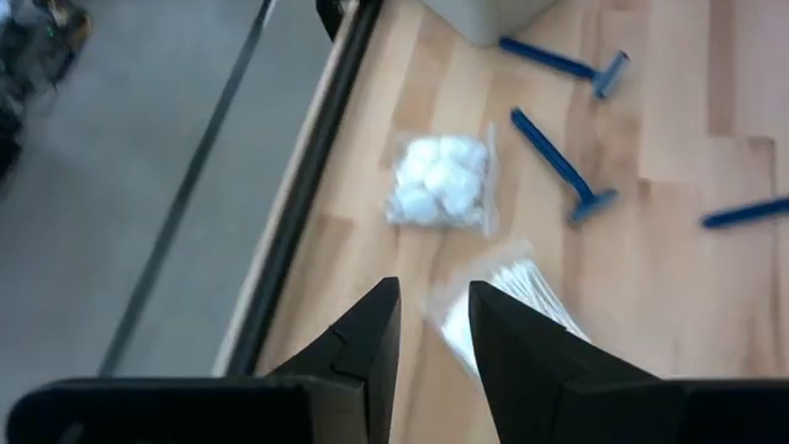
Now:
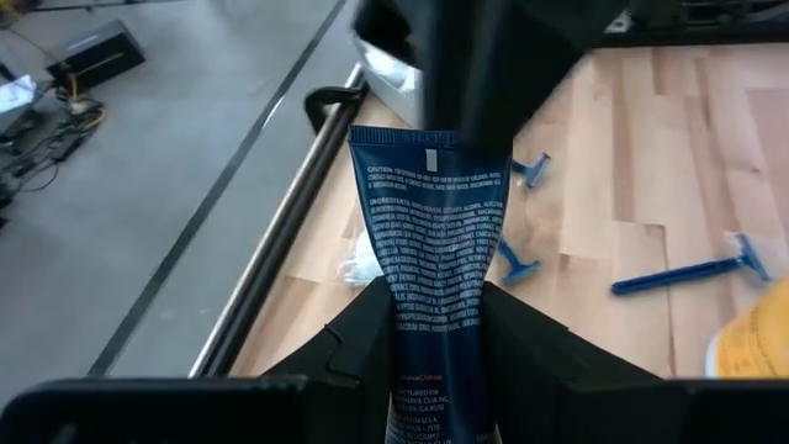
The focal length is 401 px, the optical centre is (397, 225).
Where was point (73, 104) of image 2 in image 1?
[54, 12]
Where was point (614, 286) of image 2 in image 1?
[706, 217]
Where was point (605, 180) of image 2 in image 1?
[698, 83]
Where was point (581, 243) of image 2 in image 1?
[665, 165]
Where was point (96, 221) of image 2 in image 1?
[108, 143]
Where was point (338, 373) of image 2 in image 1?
on the gripper
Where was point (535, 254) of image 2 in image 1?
[609, 181]
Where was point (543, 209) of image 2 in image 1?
[617, 124]
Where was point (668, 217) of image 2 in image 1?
[778, 128]
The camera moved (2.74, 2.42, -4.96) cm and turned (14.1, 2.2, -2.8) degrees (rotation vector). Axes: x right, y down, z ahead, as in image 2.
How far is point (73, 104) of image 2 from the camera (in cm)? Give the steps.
Match in image 1: (54, 12)
Lens distortion: small
Corrected for the turn = (54, 12) rotated by (-14.1, -2.2, 2.8) degrees = (70, 106)
Parallax in x = 70 - 73 = -3 px, too small to triangulate
Depth ≈ 244.4 cm
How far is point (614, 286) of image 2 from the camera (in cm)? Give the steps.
Match in image 1: (706, 217)
Lens distortion: small
Corrected for the turn = (706, 217) rotated by (-14.1, -2.2, 2.8) degrees = (689, 331)
Parallax in x = 689 - 614 = 75 px
Pixels from centre = 689 - 397 = 292 px
Depth = (focal length * move right - pixels from centre * move ahead) / parallax = (401 * 2.74 - 292 * (-4.96)) / 75 = (1098.74 - (-1448.32)) / 75 = 2547.06 / 75 = 34.0 cm
